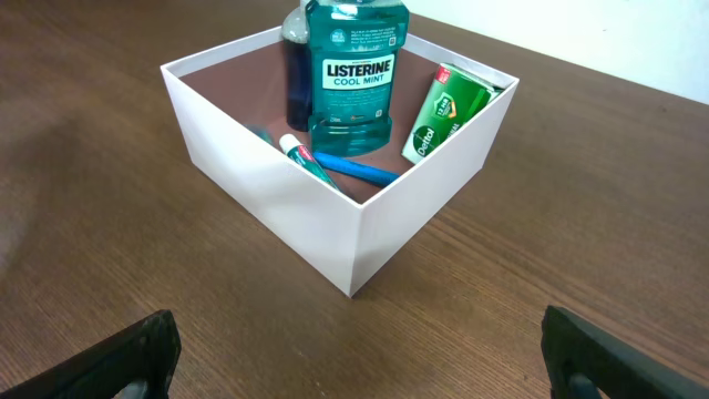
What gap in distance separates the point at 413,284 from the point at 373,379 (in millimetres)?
71

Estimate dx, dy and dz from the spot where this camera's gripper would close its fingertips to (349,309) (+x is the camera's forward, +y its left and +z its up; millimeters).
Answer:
(145, 1, -40)

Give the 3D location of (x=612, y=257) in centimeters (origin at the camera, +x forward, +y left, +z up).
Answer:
(28.3, -20.7, -4.7)

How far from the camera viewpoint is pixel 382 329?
231 millimetres

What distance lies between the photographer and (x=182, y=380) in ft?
0.67

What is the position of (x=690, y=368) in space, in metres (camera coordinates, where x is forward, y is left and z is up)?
(0.226, -0.215, -0.108)

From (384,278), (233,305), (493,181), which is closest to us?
(233,305)

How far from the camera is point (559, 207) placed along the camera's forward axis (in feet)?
1.04

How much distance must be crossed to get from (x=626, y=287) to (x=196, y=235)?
32.4 centimetres

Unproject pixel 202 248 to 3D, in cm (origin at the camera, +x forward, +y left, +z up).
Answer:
(26.4, 11.0, -3.7)

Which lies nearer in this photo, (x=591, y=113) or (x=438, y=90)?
(x=438, y=90)

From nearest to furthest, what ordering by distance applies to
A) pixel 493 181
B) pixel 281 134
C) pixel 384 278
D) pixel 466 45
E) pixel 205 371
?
pixel 205 371 → pixel 384 278 → pixel 493 181 → pixel 281 134 → pixel 466 45

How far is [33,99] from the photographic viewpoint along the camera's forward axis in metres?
0.38

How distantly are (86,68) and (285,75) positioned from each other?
10.60 inches

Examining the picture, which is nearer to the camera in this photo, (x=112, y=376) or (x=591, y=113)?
(x=112, y=376)

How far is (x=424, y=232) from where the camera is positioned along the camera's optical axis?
0.946 ft

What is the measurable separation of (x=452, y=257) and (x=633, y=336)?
0.13m

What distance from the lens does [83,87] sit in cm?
40.0

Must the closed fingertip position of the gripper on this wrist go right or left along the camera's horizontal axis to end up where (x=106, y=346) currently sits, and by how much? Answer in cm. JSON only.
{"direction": "left", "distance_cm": 4.9}

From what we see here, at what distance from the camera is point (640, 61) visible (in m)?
0.48

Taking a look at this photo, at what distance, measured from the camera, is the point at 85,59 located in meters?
0.44

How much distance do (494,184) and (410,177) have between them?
16.5 centimetres

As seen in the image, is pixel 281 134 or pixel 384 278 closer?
pixel 384 278

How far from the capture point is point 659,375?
6.2 cm

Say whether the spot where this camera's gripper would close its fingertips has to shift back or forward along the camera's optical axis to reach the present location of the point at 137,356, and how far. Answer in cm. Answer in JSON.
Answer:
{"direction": "back", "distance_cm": 1.7}

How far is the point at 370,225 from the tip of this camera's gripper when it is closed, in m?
0.10

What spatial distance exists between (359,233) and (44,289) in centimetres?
21.4
